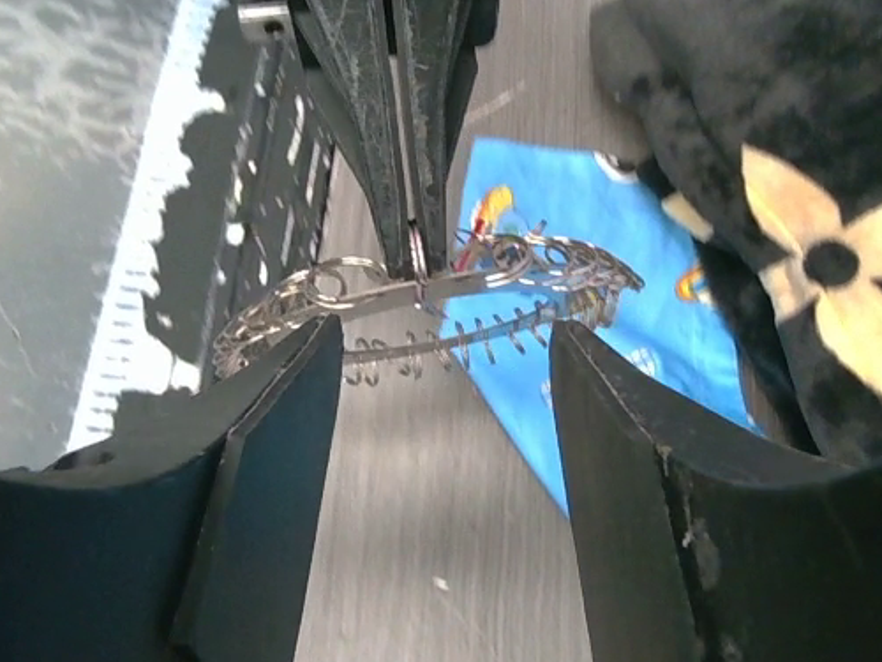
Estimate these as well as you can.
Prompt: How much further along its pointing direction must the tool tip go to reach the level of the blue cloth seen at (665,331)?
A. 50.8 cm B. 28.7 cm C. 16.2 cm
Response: C

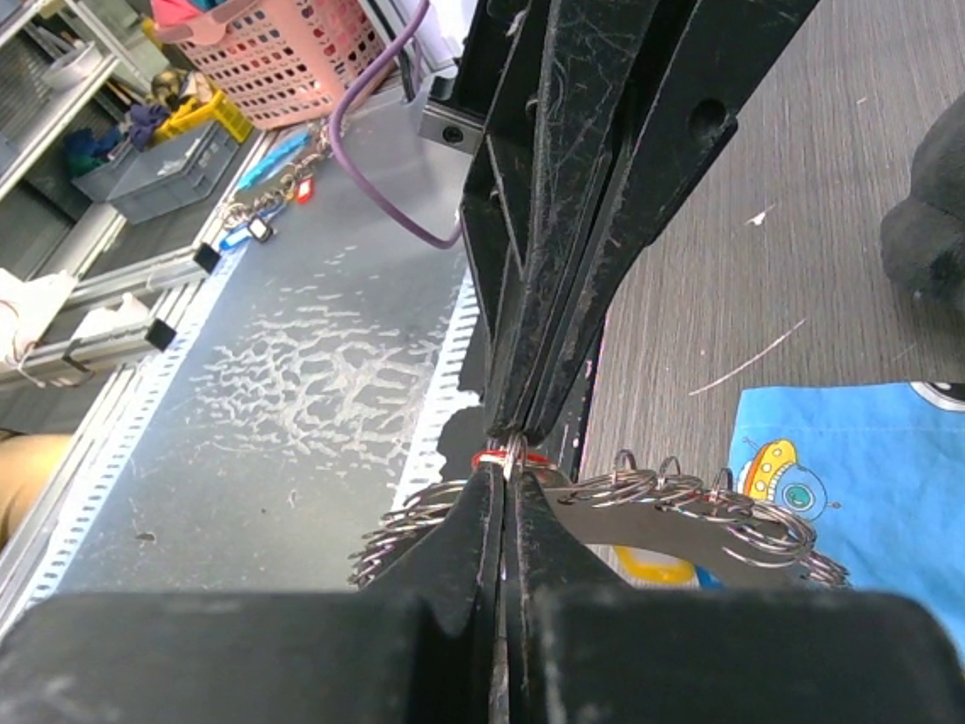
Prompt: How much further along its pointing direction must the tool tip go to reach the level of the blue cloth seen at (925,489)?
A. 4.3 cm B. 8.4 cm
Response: B

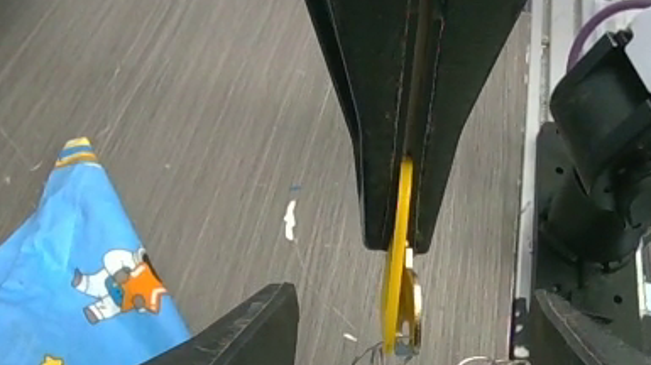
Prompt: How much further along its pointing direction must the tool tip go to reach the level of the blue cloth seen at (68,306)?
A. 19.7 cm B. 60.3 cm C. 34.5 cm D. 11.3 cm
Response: D

